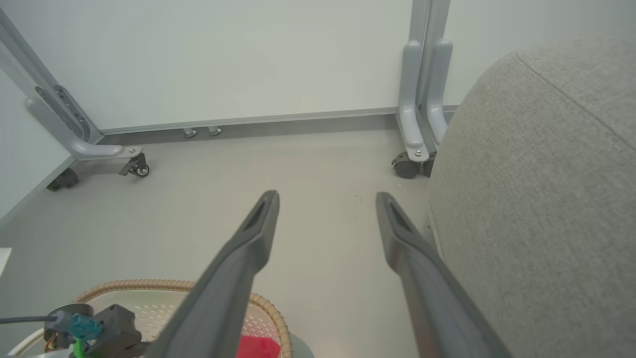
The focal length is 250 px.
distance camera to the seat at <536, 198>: 156 millimeters
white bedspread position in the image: not in this picture
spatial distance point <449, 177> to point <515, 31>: 462 millimeters
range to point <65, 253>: 536 millimeters
